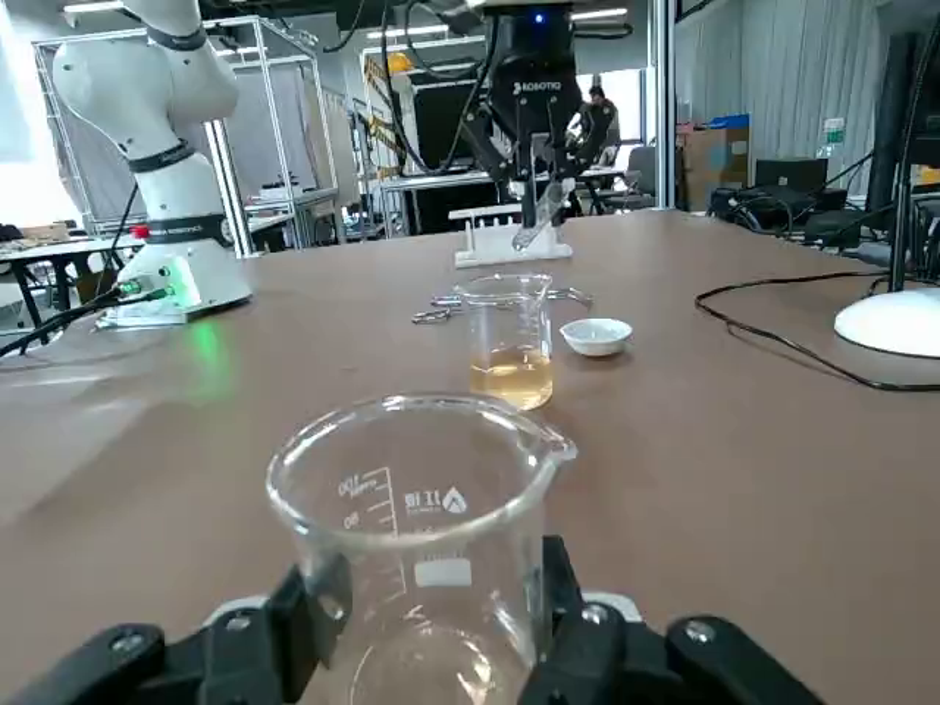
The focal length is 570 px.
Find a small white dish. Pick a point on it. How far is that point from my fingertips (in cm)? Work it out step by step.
Where the fingertips would meet: pixel (440, 554), depth: about 15.6 cm
Small white dish: pixel (592, 337), depth: about 55.0 cm
Ahead = object depth - fingertip depth = 55.0 - 15.6 = 39.4 cm
Right of the fingertips: about 12.5 cm
Down from the fingertips: about -7.2 cm
Distance = sqrt(ahead^2 + right^2 + down^2) = sqrt(39.4^2 + 12.5^2 + (-7.2)^2) = 42.0 cm
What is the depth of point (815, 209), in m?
1.130
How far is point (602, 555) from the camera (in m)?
0.291
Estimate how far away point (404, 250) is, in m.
1.330
